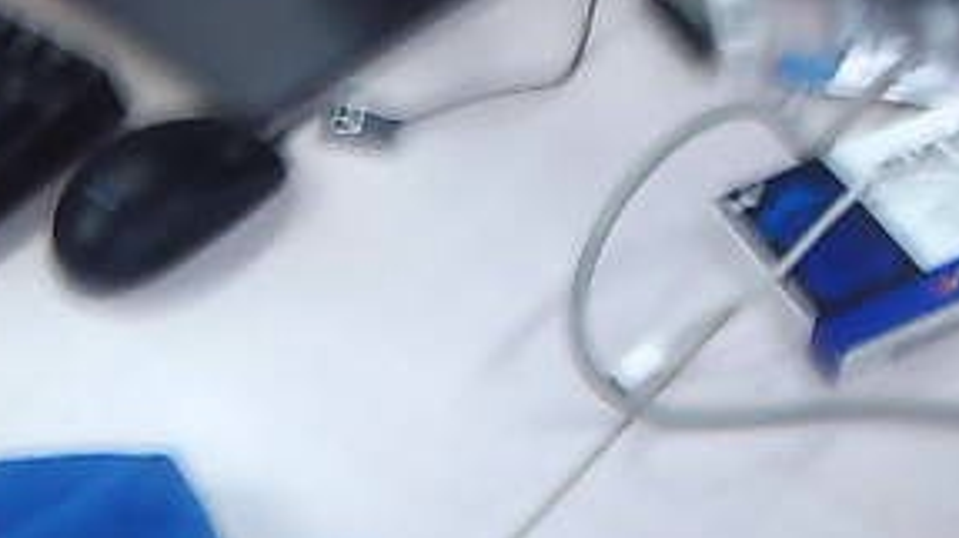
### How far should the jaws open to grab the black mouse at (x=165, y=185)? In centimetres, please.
6.1 centimetres

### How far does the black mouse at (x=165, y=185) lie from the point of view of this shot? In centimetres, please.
64.4 centimetres

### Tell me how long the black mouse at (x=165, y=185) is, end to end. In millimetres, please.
99 millimetres

